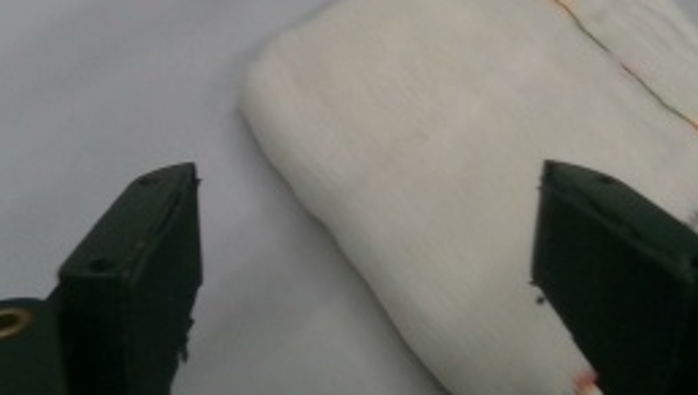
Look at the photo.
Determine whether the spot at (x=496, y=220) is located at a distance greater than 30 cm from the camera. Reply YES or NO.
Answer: NO.
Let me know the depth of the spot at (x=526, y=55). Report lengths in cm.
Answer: 16.8
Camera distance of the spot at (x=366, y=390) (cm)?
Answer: 13.8
